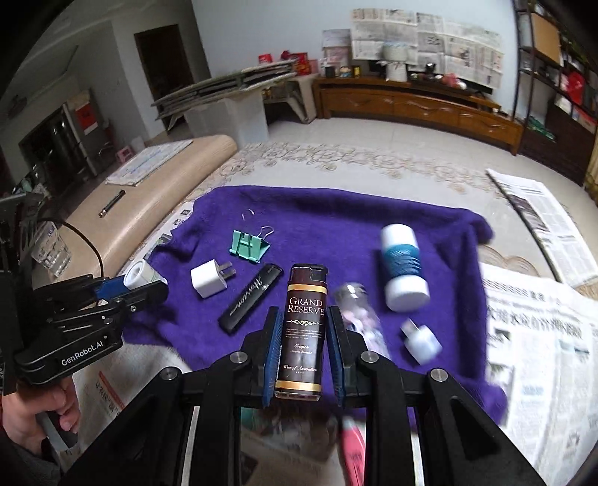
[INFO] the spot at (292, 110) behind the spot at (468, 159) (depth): 0.8 meters
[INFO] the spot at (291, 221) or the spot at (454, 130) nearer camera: the spot at (291, 221)
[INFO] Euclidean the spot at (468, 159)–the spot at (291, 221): 1.5 meters
